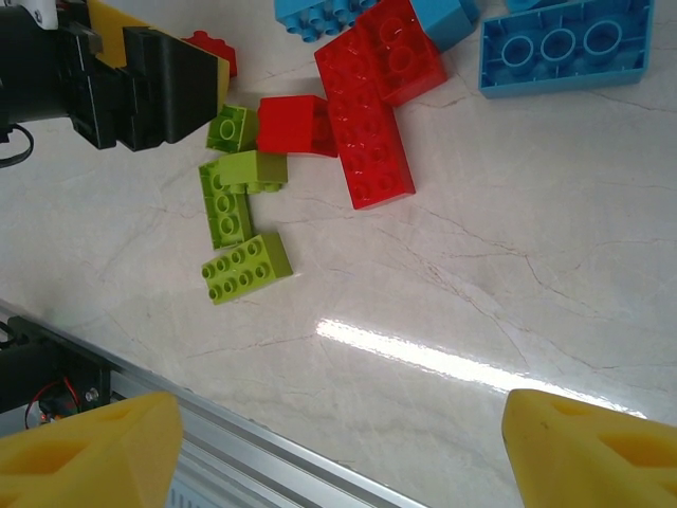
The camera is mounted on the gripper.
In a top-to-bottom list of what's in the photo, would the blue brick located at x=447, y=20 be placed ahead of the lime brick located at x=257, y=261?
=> yes
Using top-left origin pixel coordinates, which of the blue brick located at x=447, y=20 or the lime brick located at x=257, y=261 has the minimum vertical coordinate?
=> the blue brick
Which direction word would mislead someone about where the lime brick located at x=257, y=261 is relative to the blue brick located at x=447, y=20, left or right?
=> right
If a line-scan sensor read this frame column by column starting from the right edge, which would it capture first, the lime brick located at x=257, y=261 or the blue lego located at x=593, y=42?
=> the blue lego
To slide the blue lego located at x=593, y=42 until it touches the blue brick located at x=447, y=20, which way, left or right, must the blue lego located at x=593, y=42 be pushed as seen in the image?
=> left
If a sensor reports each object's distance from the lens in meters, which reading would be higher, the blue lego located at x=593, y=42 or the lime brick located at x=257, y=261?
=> the lime brick
